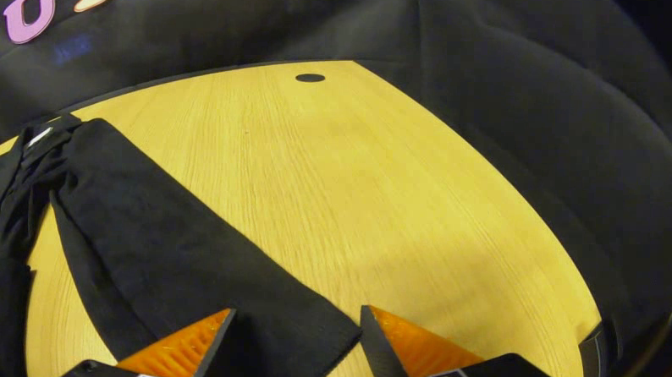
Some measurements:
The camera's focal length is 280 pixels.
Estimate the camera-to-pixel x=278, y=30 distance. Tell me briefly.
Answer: Depth: 0.667 m.
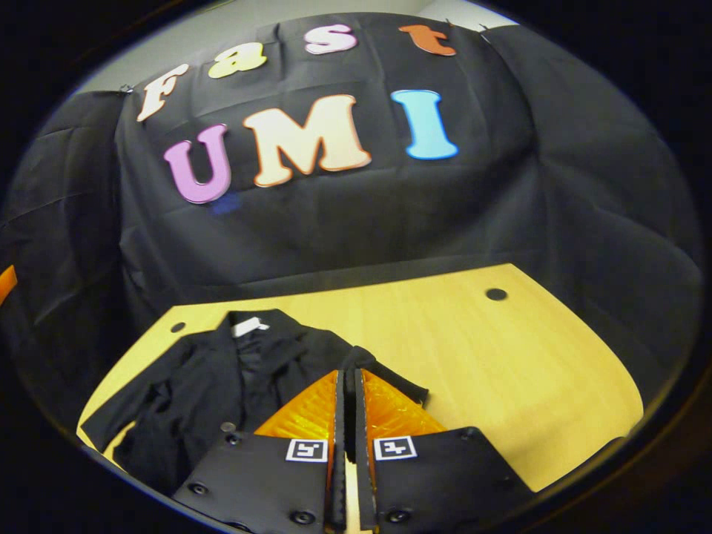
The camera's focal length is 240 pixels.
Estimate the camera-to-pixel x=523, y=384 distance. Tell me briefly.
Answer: Depth: 0.230 m.
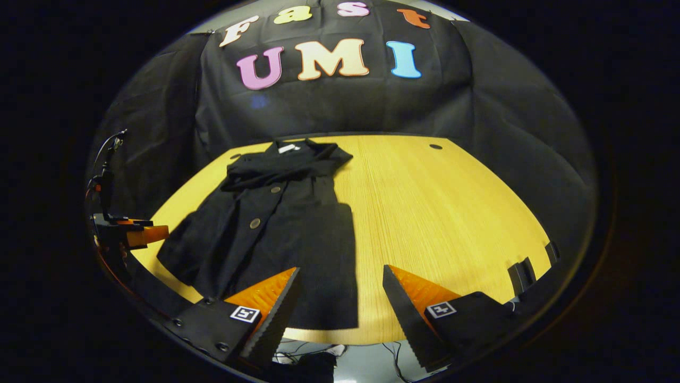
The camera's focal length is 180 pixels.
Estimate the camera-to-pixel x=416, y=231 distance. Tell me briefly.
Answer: Depth: 0.235 m.
